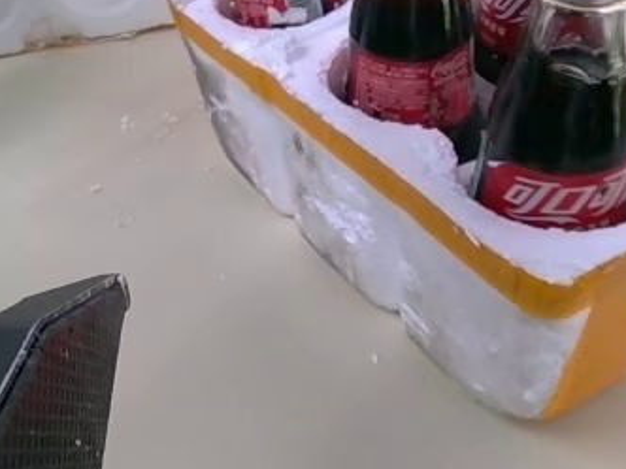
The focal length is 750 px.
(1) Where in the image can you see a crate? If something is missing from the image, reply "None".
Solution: column 515, row 287
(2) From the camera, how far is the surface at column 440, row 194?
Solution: 24.4 centimeters
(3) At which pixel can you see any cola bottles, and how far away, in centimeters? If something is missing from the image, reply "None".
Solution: column 557, row 89, 22.2 centimeters
